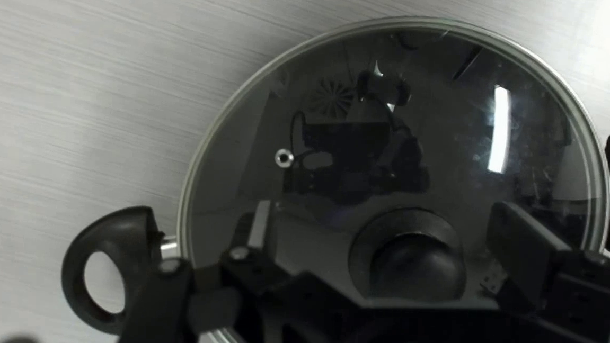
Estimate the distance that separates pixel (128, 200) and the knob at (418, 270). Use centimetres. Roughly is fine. 27 cm.
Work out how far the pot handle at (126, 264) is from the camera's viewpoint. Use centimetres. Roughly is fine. 23 cm.
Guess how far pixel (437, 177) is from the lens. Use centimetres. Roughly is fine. 21 cm.
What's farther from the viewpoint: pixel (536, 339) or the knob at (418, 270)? The knob at (418, 270).
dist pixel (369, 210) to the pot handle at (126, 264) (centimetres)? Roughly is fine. 14 cm.
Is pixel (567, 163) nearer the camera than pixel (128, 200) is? Yes.
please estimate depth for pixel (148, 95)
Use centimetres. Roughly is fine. 33 cm.
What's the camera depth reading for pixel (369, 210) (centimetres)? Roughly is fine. 21 cm.
